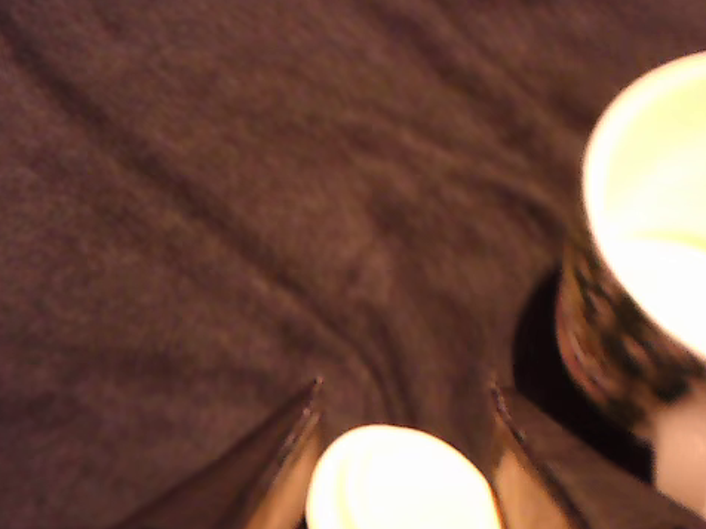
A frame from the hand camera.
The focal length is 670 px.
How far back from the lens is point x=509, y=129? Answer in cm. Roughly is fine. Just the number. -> 24
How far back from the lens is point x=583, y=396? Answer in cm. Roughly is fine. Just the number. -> 19
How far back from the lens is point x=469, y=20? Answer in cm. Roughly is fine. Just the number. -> 26
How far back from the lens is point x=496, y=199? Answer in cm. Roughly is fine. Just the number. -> 23
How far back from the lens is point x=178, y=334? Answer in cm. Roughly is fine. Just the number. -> 21
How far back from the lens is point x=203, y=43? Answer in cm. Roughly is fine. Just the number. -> 26
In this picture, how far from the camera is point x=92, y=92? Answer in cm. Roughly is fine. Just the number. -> 25
